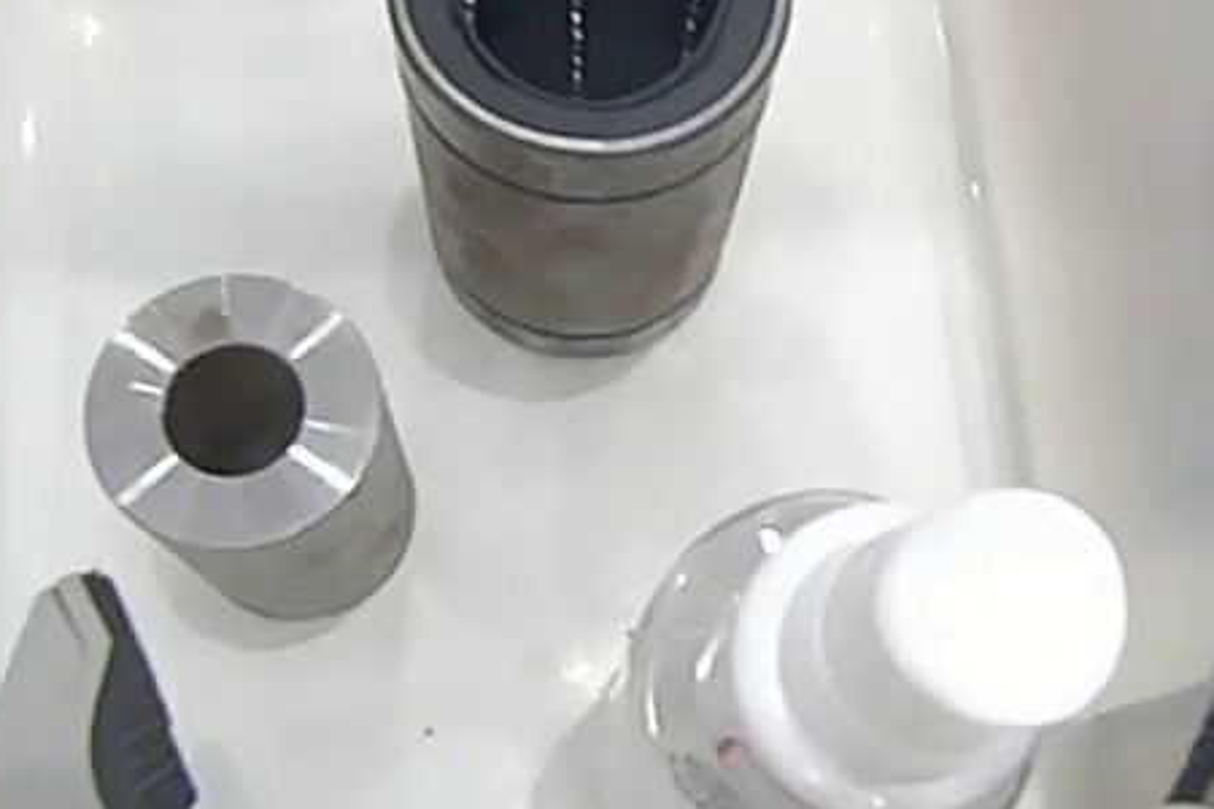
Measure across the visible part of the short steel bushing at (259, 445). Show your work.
True size ≈ 3.7 cm
Opposite edges: (170, 552), (358, 330)
Size in pixels = sqrt((358 - 170)^2 + (552 - 330)^2) = 291 px
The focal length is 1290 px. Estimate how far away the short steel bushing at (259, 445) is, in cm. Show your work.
Distance from the camera = focal length * true size / size in pixels = 1290 * 3.7 / 291 = 16.4 cm
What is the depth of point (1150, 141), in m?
0.18
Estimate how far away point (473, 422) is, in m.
0.22
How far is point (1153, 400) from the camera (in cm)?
18.8
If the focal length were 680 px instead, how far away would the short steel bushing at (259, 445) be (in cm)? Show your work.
Distance from the camera = focal length * true size / size in pixels = 680 * 3.7 / 291 = 8.6 cm
